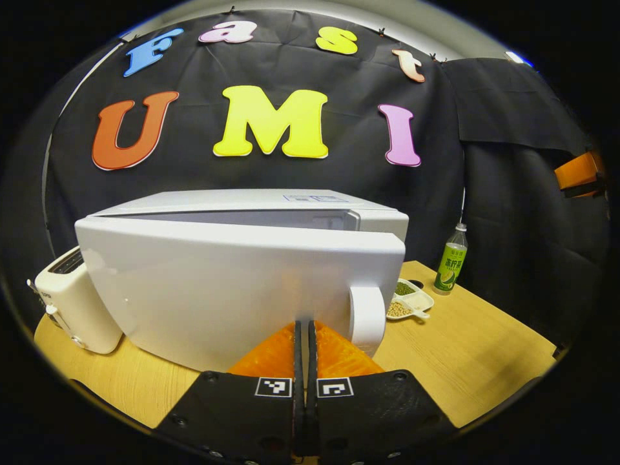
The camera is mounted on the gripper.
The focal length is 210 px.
Between the spot at 438,361 and the handle @ 365,320, which is further from where the shot was taken?
Answer: The spot at 438,361.
Between the spot at 275,111 and the spot at 474,234, which is further from where the shot was taken?
Answer: The spot at 474,234.
Between the spot at 188,100 and the spot at 389,87, which is further from where the shot was taken?
Answer: The spot at 389,87.
Find the real distance, not the image one, between the spot at 438,361 and the handle @ 365,320. (in centimeters)
Answer: 26.6 centimeters.
Is the spot at 351,119 at less than 100 centimeters from the camera?
Answer: Yes.
